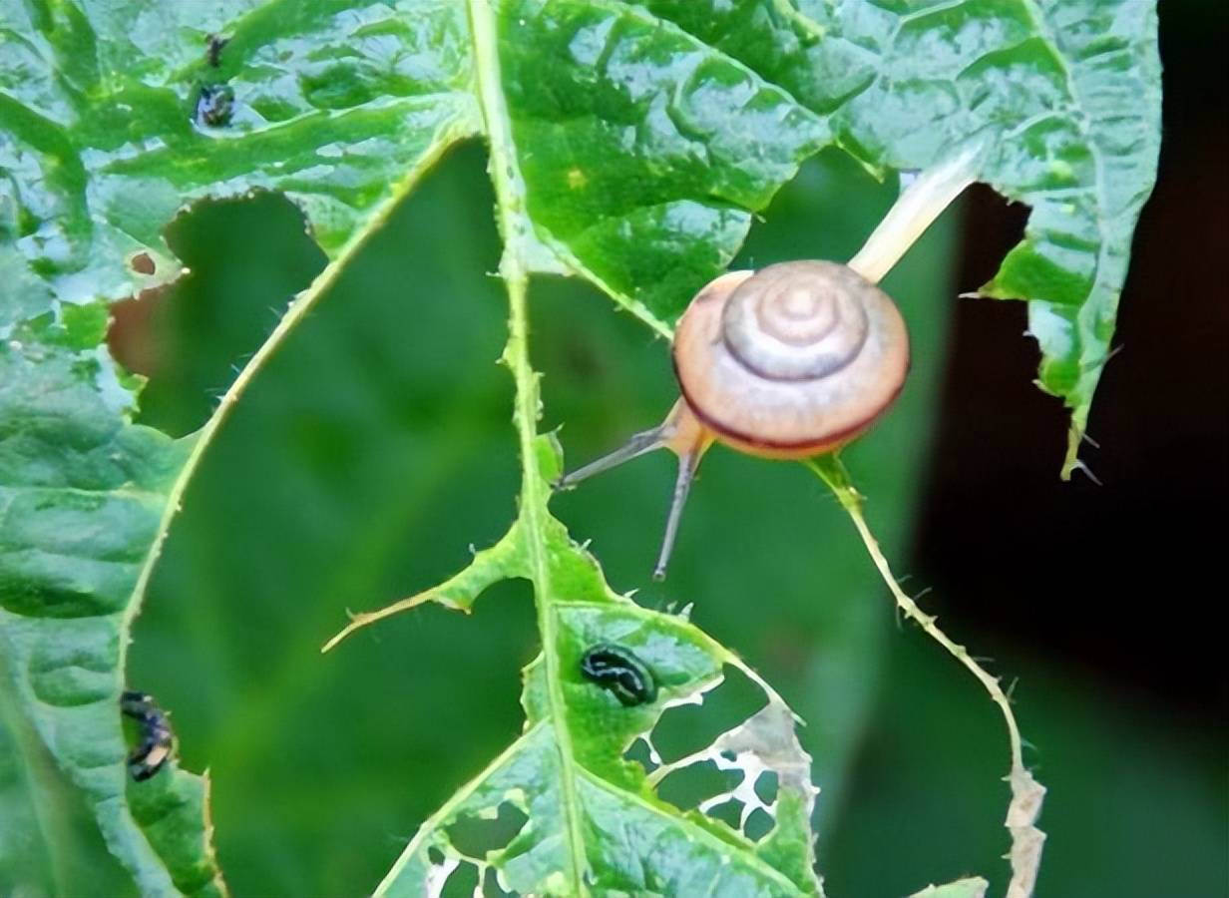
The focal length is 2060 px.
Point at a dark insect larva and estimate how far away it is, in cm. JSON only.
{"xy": [149, 734], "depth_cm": 13.8}
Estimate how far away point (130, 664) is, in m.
0.138
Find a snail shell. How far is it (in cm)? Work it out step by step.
Pixel: (792, 356)
Endpoints: (676, 368), (907, 344)
Span in pixels = √((907 - 676)² + (368 - 344)²) = 232 px
Physical span ≈ 1.6 cm
Distance from the camera = focal length · physical span / span in pixels = 2060 · 1.6 / 232 = 14.2 cm
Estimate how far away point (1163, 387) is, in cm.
18.9
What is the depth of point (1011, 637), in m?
0.184
